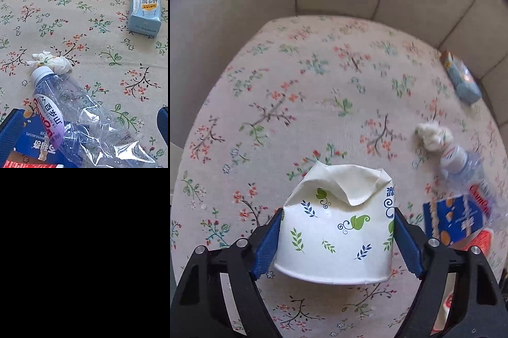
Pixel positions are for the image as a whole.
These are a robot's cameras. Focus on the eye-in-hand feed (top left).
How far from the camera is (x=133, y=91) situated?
0.706 ft

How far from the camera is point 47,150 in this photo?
173mm

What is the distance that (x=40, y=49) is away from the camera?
264 millimetres

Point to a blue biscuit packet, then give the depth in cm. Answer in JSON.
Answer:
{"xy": [36, 145], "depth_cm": 17.7}

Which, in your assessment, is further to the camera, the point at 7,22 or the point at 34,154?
the point at 7,22

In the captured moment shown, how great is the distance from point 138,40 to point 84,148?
0.602ft

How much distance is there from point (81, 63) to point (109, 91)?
6.0cm

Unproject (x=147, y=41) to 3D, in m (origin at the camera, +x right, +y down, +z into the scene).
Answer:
(0.102, -0.066, 0.247)

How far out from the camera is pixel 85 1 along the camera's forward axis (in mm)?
302

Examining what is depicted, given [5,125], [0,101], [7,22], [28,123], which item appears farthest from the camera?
[7,22]

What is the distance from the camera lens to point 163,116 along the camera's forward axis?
9.8cm

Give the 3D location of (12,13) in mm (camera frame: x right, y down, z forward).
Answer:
(-157, -147, 313)

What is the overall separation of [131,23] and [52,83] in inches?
6.36

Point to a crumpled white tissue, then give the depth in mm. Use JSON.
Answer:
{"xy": [53, 62], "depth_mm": 223}

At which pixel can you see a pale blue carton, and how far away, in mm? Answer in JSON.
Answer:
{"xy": [145, 10], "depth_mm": 240}

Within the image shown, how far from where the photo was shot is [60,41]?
0.865 feet

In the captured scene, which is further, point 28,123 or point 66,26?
point 66,26

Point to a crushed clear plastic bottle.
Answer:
(91, 123)

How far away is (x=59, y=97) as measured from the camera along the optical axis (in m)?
0.17

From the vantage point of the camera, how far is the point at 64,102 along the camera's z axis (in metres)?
0.17
